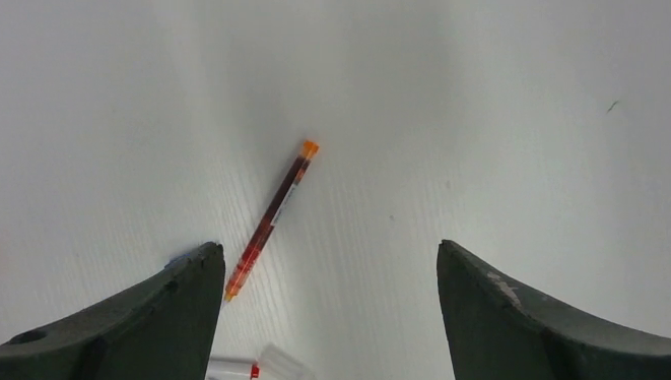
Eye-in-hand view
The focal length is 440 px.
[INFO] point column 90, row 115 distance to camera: 10.6 in
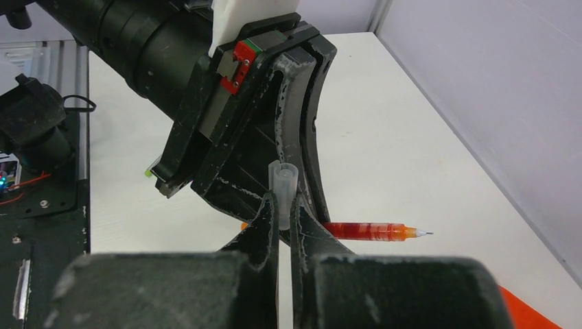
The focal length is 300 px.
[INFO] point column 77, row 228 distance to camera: 16.0 in
